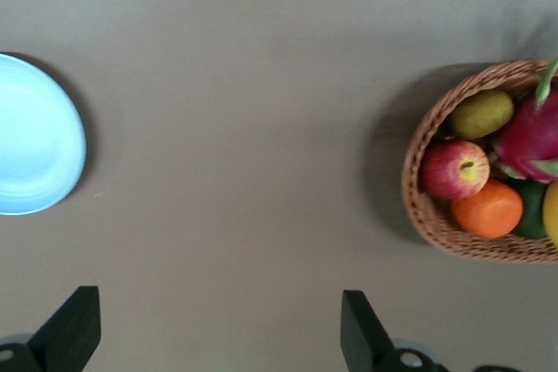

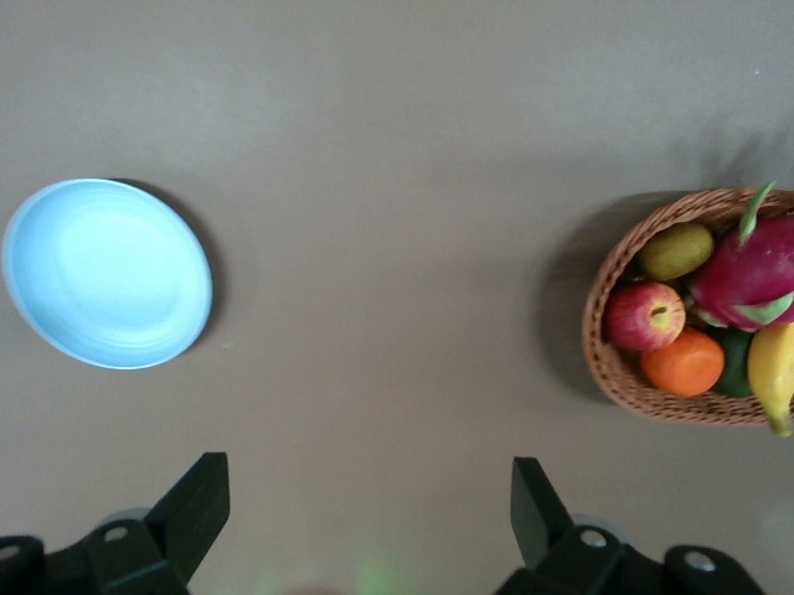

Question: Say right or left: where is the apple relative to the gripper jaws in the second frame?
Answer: Right.

